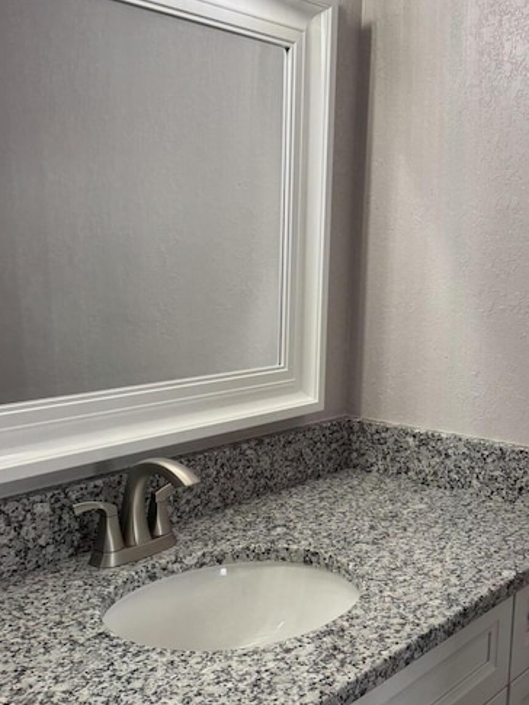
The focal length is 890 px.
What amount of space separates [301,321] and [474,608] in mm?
710

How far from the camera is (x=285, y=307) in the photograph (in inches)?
66.6

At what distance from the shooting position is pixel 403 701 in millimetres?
1105

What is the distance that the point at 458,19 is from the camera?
166cm

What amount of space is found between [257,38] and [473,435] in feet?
2.68

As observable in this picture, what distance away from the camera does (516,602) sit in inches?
53.0

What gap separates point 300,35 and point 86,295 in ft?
2.11

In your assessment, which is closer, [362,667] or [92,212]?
[362,667]

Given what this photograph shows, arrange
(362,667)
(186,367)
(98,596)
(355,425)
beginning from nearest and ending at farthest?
(362,667)
(98,596)
(186,367)
(355,425)

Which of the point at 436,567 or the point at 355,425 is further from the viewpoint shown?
the point at 355,425

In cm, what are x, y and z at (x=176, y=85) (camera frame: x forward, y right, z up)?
(148, -14, 43)

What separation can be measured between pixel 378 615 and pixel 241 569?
31cm

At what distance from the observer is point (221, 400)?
1.58 metres

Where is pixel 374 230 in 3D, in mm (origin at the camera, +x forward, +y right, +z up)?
(1814, 221, 244)

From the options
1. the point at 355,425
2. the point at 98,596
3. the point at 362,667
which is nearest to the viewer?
the point at 362,667

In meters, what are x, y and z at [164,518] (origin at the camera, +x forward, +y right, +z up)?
(1.38, -0.16, -0.26)

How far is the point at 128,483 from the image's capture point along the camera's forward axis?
1.34 metres

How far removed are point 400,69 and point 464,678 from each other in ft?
3.71

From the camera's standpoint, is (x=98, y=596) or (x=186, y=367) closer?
(x=98, y=596)

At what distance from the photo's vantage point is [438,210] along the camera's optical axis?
5.61 feet

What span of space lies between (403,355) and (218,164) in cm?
53

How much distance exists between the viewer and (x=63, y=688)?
942 millimetres

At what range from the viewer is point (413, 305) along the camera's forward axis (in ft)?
5.79
